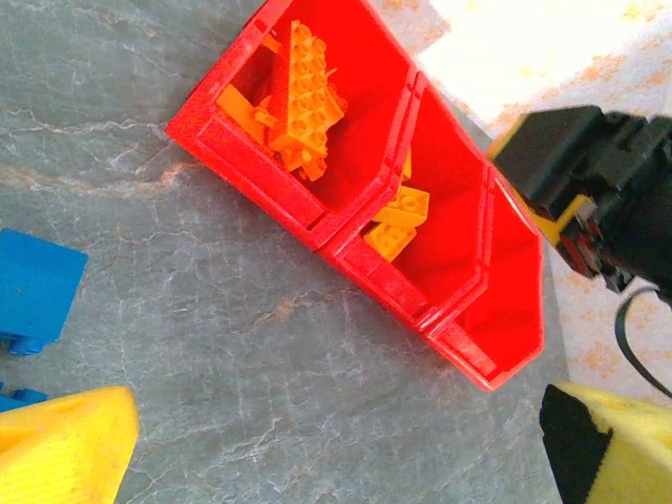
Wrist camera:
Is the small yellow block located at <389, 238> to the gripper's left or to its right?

right

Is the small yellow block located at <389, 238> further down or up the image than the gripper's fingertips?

up

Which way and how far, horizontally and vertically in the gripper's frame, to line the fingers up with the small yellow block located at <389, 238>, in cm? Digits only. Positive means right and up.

4.5, -7.3

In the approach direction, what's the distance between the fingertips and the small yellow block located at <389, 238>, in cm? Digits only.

26.0

